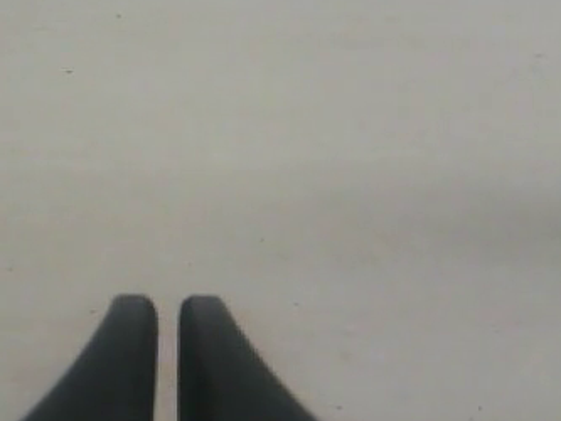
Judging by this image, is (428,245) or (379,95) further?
(379,95)

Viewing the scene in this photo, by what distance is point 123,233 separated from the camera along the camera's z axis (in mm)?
406

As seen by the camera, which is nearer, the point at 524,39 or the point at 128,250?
the point at 128,250

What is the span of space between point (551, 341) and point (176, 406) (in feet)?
1.068

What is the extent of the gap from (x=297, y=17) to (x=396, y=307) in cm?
30.6

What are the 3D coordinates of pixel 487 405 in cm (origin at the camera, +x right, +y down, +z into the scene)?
(8.3, 7.9, 36.0)

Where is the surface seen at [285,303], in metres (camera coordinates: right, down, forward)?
(0.002, 0.043, 0.387)

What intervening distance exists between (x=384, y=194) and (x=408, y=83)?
133 millimetres

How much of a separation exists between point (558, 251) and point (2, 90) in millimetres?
327

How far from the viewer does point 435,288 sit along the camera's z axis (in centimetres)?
41.4

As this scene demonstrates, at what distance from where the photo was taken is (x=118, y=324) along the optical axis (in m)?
0.107

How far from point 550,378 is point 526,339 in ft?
0.073

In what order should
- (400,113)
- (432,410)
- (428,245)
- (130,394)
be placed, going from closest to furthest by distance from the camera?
1. (130,394)
2. (432,410)
3. (428,245)
4. (400,113)

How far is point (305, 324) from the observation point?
37.9 cm

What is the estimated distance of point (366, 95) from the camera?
0.553 metres

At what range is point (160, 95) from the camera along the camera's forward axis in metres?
0.513

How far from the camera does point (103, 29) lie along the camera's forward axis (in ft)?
1.868

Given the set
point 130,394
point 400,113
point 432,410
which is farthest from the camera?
point 400,113

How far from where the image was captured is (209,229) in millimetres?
418

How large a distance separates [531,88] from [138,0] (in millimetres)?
287

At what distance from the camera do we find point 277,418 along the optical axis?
0.083 metres

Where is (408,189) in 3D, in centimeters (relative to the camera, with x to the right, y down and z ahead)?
(7.1, -1.2, 47.6)

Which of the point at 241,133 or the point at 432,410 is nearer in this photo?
the point at 432,410
